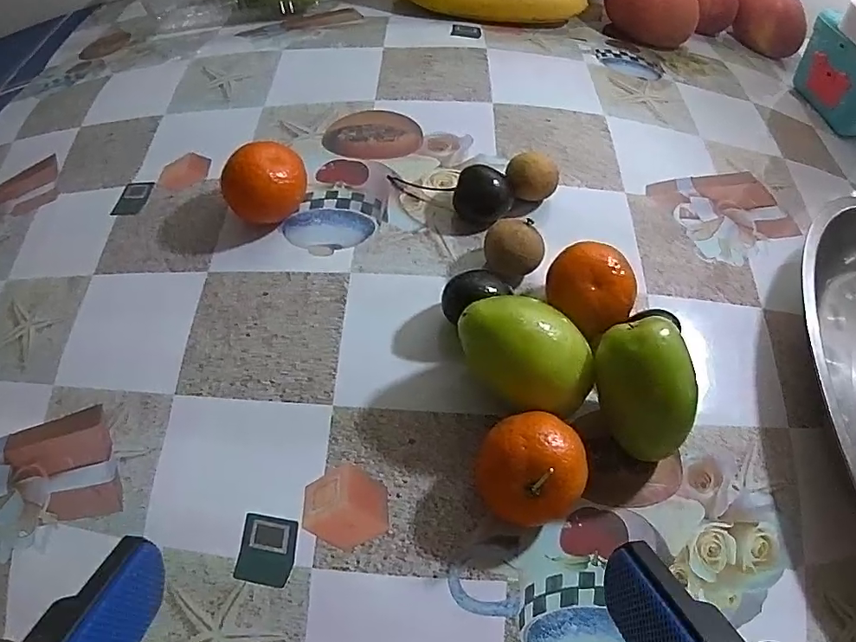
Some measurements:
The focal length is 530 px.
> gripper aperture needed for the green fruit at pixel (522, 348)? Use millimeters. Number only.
35
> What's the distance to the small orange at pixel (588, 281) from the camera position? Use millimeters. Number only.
186
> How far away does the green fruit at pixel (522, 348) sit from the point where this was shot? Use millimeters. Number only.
167
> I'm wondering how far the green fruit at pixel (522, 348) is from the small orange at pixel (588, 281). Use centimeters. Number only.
4.6
